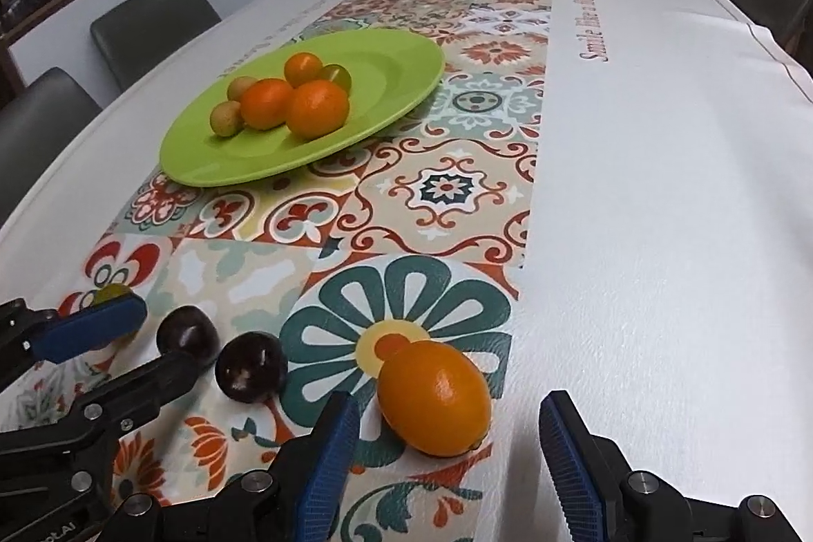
On a centred gripper, which side is a bumper pad against the dark fruit at pixel (253, 368) least needed, right or left? right
Seen from behind a backlit sign showing this photo, does the orange at pixel (433, 396) appear to the left or right of the dark fruit at pixel (253, 368)? left
